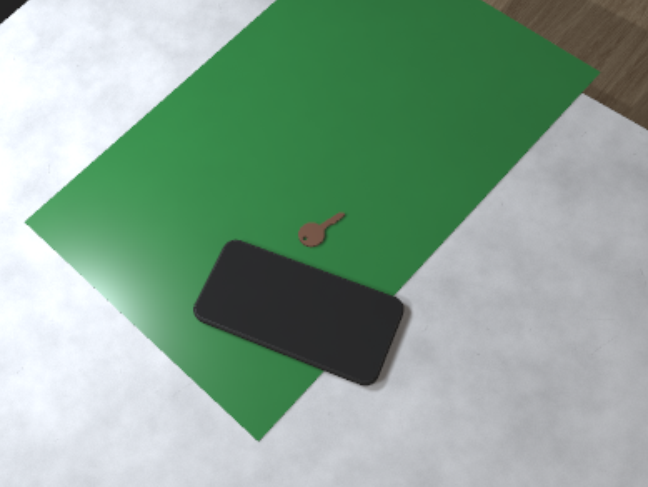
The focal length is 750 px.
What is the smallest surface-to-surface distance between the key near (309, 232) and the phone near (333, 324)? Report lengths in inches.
Around 0.7 inches

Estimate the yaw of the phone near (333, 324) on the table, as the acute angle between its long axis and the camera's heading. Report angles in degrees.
Around 64 degrees

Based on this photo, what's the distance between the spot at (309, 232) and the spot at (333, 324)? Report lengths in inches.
Around 3.4 inches

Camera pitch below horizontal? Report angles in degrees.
Around 64 degrees

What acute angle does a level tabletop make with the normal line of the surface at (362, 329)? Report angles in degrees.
Around 90 degrees

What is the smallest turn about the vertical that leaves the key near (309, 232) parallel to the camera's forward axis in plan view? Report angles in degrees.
Around 41 degrees

